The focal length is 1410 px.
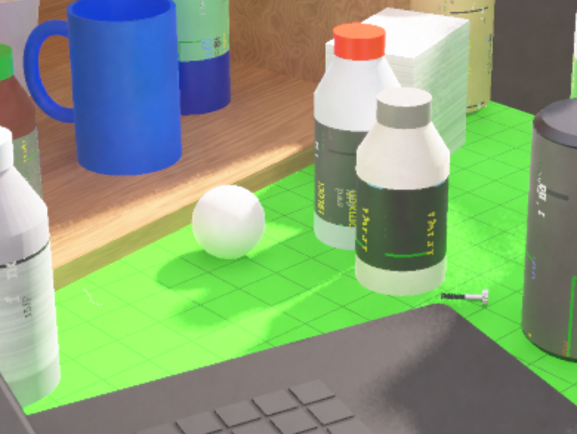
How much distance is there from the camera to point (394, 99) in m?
0.749

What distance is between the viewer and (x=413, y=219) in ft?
2.482

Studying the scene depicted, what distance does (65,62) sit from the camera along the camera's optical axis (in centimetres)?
109.8

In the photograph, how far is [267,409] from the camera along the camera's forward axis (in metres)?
0.652

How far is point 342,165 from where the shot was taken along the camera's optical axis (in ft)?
2.645

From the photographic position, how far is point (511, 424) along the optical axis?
2.094 ft

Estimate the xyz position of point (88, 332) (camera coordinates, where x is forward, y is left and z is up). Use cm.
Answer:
(74.6, 10.4, -6.0)

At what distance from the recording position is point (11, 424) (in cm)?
29.2

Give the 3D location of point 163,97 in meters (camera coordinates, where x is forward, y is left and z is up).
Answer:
(0.887, 0.078, 0.075)

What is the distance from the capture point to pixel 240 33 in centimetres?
108.3

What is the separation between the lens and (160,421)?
0.647 metres
